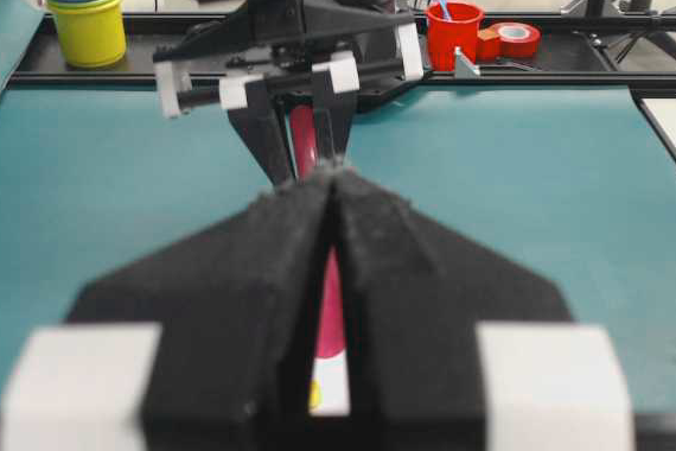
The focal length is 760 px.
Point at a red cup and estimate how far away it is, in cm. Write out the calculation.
Location: (454, 31)
Endpoints: (427, 31), (477, 41)
Apparent size = √((477 - 427)² + (41 - 31)²) = 51 px
Real size ≈ 5.6 cm
Depth = focal length · real size / apparent size = 760 · 5.6 / 51 = 83.5 cm
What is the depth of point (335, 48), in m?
0.397
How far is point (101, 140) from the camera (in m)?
0.710
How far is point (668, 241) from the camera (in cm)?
59.1
